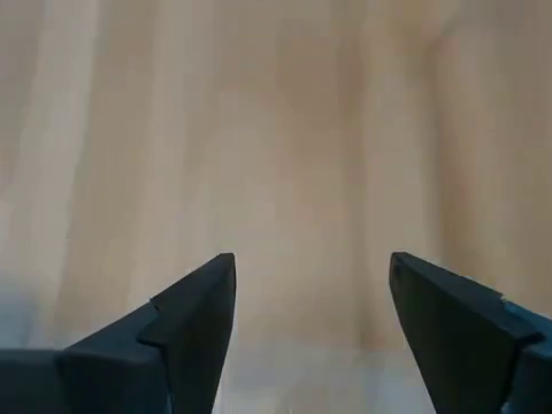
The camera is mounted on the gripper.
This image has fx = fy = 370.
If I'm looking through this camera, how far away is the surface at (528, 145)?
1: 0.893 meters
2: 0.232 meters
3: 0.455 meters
2
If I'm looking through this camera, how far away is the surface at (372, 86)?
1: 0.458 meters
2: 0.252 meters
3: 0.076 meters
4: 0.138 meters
2
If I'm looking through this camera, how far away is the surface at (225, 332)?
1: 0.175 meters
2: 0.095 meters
2
